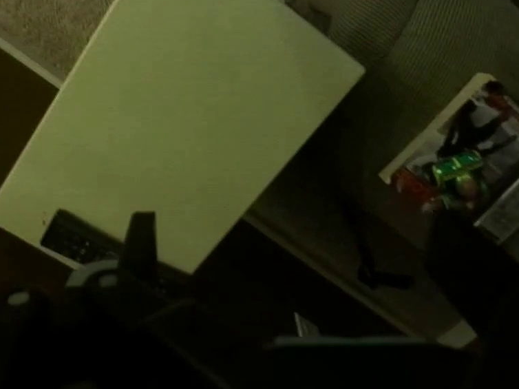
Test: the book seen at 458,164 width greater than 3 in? yes
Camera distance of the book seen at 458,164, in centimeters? Roughly 61.0 cm from the viewpoint.
